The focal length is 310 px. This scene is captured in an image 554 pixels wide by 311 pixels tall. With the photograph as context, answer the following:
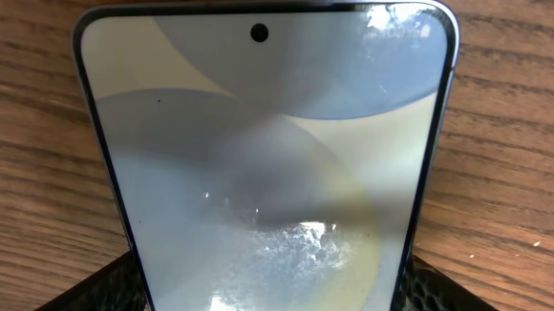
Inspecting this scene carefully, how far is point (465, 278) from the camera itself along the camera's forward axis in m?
0.101

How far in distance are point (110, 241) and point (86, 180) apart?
0.072 ft

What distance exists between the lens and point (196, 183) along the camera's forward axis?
0.240 feet

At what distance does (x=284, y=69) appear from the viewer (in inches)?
2.42

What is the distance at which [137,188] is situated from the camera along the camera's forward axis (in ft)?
0.243

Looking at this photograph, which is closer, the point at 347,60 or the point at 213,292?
the point at 347,60

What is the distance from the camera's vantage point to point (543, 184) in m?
0.085

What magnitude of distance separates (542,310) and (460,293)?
7.1 centimetres

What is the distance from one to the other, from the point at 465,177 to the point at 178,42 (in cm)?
8.0

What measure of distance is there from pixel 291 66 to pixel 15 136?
72mm

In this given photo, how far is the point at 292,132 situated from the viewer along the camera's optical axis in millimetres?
68

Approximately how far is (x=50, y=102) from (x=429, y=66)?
85 millimetres

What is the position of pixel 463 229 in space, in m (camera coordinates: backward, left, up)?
(-0.092, -0.056, -0.022)

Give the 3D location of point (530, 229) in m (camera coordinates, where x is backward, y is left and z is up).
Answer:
(-0.092, -0.076, -0.022)

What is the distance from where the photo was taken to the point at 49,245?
3.72 inches

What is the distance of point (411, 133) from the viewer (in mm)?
68

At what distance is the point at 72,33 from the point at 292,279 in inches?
3.14

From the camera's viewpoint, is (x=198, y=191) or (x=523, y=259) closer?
(x=198, y=191)

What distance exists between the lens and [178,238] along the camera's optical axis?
0.264ft

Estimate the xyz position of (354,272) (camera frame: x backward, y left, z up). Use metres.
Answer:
(-0.085, -0.022, -0.032)
